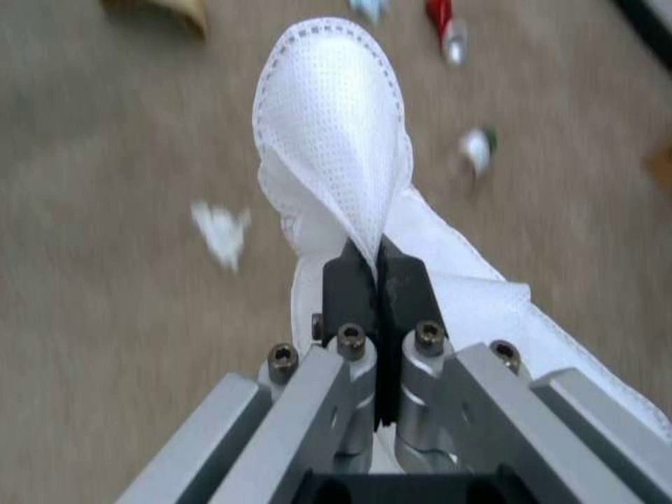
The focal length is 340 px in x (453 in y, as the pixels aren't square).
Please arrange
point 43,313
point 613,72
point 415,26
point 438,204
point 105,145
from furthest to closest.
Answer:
point 613,72 → point 415,26 → point 438,204 → point 105,145 → point 43,313

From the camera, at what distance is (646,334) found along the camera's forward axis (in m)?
0.628

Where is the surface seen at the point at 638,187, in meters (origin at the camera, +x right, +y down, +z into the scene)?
(0.664, -0.106, 0.750)

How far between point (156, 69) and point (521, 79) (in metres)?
0.742

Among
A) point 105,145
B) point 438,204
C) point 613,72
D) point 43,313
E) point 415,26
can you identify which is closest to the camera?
point 43,313

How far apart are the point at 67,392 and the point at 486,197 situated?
67.0cm

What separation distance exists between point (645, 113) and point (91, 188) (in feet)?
3.869

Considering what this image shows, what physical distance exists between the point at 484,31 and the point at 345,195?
0.819m

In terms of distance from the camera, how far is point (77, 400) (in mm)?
395

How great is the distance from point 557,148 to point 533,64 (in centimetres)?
17.7

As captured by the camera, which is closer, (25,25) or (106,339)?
(106,339)

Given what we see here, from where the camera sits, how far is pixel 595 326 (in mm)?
605

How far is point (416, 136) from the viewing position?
63.5cm

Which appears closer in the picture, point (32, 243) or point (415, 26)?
point (32, 243)

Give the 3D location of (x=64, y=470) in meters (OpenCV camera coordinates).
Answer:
(-0.300, 0.181, 0.373)

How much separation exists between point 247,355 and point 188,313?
88 millimetres

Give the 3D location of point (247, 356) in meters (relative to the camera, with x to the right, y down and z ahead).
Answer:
(-0.119, 0.104, 0.452)

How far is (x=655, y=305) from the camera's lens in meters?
0.655

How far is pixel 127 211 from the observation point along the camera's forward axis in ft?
1.530

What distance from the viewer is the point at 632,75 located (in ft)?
2.890

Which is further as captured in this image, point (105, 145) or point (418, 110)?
point (418, 110)

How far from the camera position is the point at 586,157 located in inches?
29.09

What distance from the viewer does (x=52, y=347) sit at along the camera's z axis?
40.5cm
